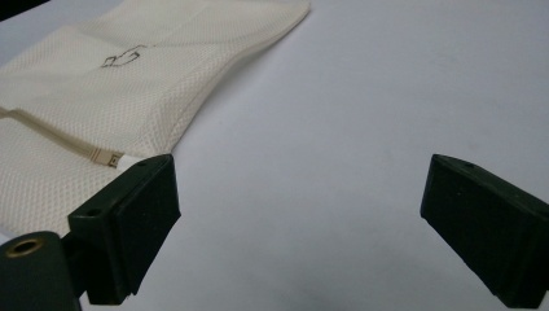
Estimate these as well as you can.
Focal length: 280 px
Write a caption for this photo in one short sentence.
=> A white mesh bag lies on a pale surface near two dark gripper fingers.
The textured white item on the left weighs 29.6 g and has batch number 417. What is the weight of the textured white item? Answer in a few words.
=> 29.6 g
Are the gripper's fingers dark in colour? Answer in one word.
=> Yes
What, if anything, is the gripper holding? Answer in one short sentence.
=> The gripper isn't holding anything.
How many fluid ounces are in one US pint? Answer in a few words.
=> 16 fluid ounces
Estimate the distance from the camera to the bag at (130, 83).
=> 27.5 centimetres.
